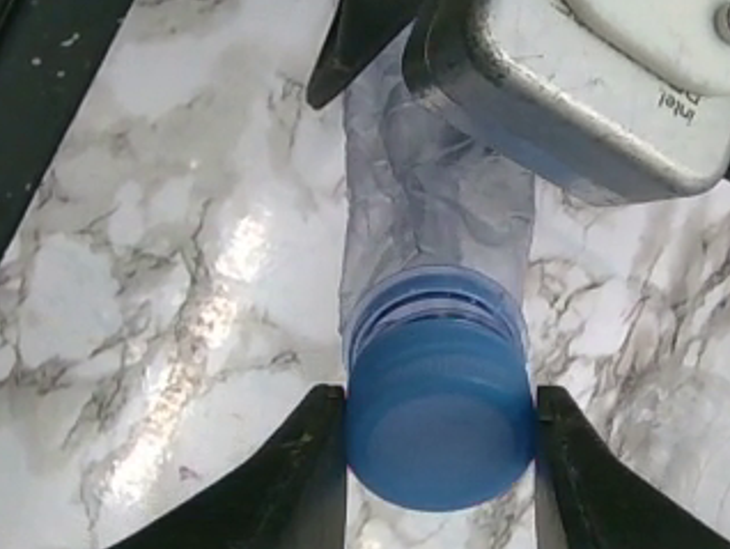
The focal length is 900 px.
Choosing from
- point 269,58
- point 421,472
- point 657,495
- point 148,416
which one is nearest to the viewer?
point 657,495

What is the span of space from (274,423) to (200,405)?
0.034 m

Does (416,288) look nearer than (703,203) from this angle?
Yes

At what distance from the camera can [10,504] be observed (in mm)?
413

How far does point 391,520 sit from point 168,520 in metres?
0.374

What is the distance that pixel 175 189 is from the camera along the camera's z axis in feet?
1.275

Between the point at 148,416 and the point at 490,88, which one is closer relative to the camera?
the point at 490,88

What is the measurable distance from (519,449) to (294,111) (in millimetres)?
273

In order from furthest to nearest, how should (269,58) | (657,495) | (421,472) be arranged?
1. (269,58)
2. (421,472)
3. (657,495)

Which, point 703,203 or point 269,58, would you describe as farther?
point 703,203

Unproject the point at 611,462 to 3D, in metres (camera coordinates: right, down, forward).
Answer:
(0.029, 0.022, 0.102)

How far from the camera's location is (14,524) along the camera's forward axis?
0.416 meters

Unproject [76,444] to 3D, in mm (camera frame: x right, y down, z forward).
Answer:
(-125, 74, 411)

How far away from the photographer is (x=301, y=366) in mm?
421

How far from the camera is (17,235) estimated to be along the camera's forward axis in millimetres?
382

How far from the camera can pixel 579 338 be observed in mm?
446

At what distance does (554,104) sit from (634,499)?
0.047 meters

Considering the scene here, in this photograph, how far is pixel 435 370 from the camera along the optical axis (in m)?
0.134

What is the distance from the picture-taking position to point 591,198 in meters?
0.129

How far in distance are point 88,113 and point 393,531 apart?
24.4cm

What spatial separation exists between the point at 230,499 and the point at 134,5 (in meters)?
0.308

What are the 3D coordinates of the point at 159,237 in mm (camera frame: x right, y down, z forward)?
(-85, -15, 393)

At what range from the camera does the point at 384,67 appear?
241mm
